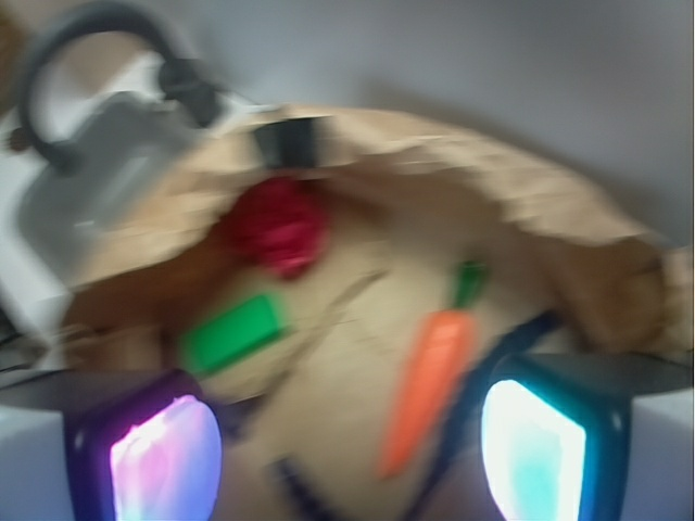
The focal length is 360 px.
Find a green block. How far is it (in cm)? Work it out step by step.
Location: (252, 325)
Endpoints: (184, 361), (280, 310)
Size in the image = √((280 − 184)² + (361 − 310)²) = 109 px
Actual size ≈ 6.9 cm
Depth = focal length × actual size ÷ size in the image = 360 × 6.9 ÷ 109 = 22.8 cm
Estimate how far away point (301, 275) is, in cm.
22.3
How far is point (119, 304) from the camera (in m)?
0.22
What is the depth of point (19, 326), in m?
0.29
